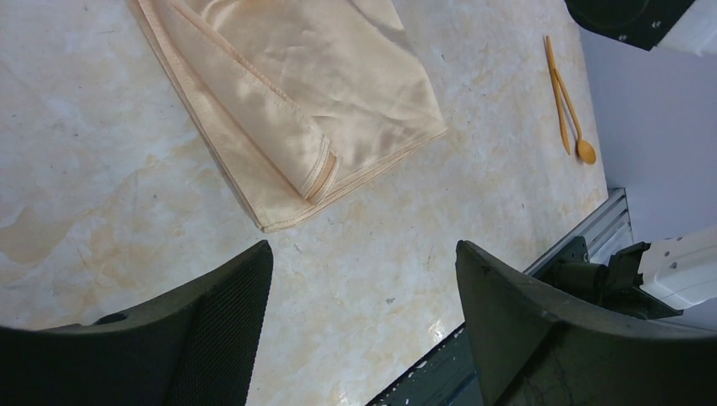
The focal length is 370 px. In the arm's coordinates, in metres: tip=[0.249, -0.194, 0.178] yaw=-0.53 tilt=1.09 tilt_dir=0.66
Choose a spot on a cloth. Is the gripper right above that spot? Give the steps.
Cloth: at (297, 75)
Spot straight below the gripper: (241, 244)
Offset right in the image ≈ 0.040 m
Offset up in the image ≈ 0.144 m
Image right, in the arm's axes = (cos(yaw), sin(yaw)) = (cos(-0.53), sin(-0.53)) = (0.863, -0.506)
Image up, in the arm's axes = (-sin(yaw), cos(yaw)) = (0.506, 0.863)
Move = offset right · image right + offset up · image up = 0.040 · (0.863, -0.506) + 0.144 · (0.506, 0.863) = (0.107, 0.104) m
Goal = tip + move = (0.249, -0.194) + (0.107, 0.104) = (0.356, -0.090) m
Distance to move = √(0.107² + 0.104²) = 0.149 m
Lined up (within 0.02 m)? 0.149 ≥ 0.02, so no
